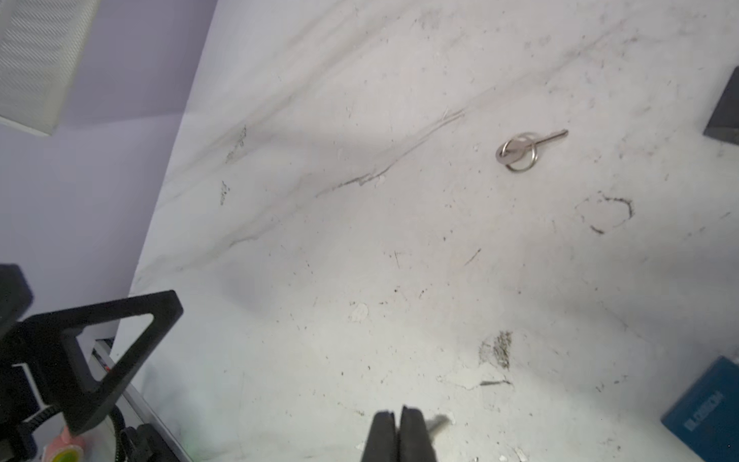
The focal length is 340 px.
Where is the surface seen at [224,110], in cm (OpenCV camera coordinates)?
(-18.0, -14.1, 44.6)

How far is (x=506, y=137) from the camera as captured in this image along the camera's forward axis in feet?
0.675

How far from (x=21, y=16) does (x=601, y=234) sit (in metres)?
0.479

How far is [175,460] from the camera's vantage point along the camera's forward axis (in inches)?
13.18

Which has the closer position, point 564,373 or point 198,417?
point 564,373

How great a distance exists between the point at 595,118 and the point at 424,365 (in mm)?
165

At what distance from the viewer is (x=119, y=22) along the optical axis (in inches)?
19.45

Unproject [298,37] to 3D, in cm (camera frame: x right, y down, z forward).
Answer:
(-7.5, -19.5, 37.7)

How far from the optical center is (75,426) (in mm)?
194

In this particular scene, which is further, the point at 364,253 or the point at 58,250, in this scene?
the point at 58,250

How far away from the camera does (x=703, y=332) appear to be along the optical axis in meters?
0.134

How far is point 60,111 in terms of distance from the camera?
37.1cm

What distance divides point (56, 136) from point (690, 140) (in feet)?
2.081

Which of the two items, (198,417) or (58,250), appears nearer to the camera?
(198,417)

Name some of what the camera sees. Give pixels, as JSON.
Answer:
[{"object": "ring", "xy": [525, 149]}]

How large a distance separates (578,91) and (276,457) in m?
0.313

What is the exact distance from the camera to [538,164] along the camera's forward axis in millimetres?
190

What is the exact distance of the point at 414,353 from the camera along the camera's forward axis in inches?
8.42
